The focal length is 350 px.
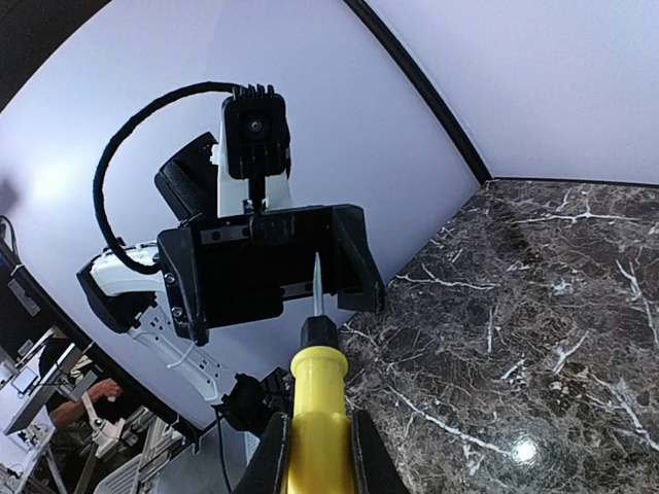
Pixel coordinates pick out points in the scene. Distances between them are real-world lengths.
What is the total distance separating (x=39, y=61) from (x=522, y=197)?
111.5 centimetres

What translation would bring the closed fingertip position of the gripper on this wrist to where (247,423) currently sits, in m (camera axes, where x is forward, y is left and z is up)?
(0.460, 0.126, -0.253)

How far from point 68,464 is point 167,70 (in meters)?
3.916

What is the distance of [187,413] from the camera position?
0.777m

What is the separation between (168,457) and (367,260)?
0.932 m

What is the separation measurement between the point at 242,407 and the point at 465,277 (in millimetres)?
456

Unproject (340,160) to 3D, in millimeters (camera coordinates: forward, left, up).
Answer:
(775, -46, 197)

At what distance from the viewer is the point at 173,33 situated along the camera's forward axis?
0.632m

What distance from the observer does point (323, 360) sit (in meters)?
0.109

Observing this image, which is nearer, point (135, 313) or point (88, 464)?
point (135, 313)

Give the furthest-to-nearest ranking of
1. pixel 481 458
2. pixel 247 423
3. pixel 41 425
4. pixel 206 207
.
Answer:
pixel 41 425, pixel 247 423, pixel 481 458, pixel 206 207

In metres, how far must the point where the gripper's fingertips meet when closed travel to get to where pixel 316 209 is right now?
0.151

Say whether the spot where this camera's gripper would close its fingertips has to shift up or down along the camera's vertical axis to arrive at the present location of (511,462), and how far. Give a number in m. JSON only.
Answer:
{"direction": "down", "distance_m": 0.181}

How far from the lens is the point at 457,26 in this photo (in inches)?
22.20

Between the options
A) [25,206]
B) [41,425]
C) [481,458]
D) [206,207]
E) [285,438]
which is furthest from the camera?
[41,425]

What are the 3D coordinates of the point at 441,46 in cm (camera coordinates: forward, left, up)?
(65.0, -26.3, 43.6)

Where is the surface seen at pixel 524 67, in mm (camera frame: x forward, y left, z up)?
(509, -372, 328)

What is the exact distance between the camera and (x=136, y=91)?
0.634 meters

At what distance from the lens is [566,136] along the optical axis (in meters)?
0.532

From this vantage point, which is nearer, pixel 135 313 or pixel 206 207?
pixel 206 207

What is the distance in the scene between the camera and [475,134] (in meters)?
0.788

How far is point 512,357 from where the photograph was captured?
1.338 ft

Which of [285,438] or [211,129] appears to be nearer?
[285,438]

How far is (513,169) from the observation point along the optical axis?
74.8 cm

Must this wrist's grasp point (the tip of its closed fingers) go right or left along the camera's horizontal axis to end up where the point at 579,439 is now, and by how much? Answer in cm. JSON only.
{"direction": "right", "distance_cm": 26.7}

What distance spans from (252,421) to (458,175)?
74.9cm

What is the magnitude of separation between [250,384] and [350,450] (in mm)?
547
